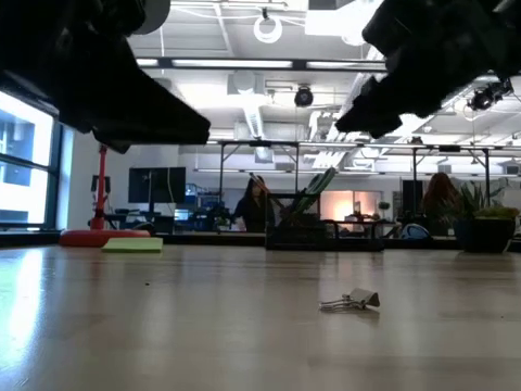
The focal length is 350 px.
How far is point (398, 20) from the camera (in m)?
0.337
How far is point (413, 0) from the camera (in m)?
0.321
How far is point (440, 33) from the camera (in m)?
0.302
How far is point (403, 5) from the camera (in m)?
0.329
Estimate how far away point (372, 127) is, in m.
0.358
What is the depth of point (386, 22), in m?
0.346
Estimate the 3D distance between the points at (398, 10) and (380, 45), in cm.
4.3
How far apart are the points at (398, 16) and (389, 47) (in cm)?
3.5
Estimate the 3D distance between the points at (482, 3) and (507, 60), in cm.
6.5
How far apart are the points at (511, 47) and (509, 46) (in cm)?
0.5
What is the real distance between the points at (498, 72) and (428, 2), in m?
0.133
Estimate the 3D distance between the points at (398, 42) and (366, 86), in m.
0.051
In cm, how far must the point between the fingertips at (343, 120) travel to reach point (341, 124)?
1.1
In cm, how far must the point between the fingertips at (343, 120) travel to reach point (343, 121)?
1.3
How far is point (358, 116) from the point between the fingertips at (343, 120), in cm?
1.8
